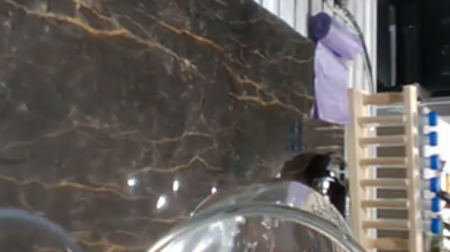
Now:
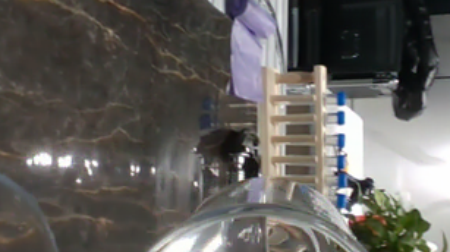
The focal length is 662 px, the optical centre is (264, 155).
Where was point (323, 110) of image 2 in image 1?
[413, 131]
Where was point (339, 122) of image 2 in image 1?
[431, 143]
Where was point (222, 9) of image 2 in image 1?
[304, 33]
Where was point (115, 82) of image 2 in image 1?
[191, 111]
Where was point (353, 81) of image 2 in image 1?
out of view
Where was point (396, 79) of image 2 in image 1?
out of view
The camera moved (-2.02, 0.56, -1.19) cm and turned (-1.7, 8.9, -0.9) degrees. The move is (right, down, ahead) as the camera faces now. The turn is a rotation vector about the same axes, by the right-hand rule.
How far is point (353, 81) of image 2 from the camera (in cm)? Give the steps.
Same point in image 1: out of view, so can't triangulate
Depth by eye ≈ 339.6 cm
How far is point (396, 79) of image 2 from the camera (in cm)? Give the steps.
Same point in image 1: out of view, so can't triangulate
Depth by eye ≈ 339.8 cm
